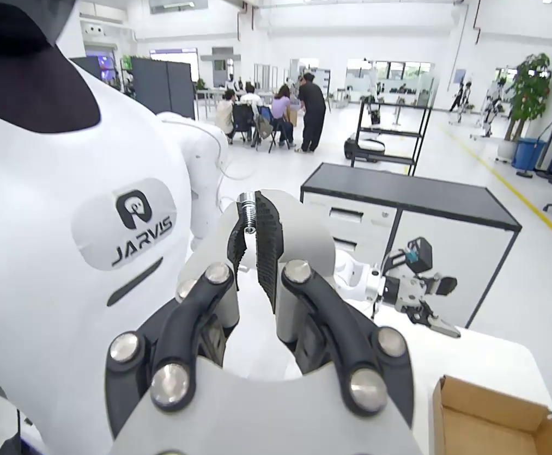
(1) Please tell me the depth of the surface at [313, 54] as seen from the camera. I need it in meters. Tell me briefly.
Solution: Approximately 6.13 meters.
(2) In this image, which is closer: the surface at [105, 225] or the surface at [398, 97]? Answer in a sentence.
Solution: The surface at [105, 225] is in front.
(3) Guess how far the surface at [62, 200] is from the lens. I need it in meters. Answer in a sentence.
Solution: It's roughly 0.18 meters from the lens.
